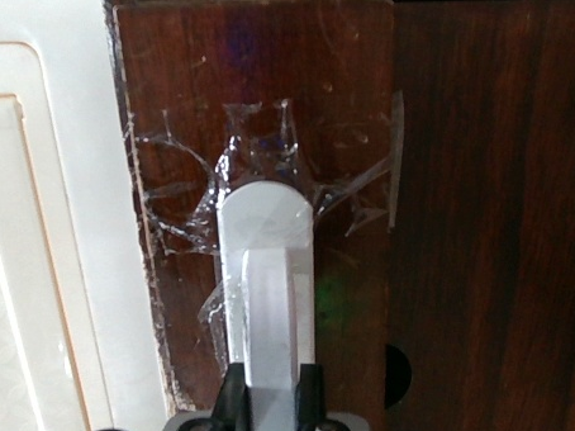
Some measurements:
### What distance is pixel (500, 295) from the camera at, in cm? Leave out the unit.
22.1

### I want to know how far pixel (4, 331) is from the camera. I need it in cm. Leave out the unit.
22.9

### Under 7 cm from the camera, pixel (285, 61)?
nope

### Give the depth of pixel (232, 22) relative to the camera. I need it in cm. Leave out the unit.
14.0

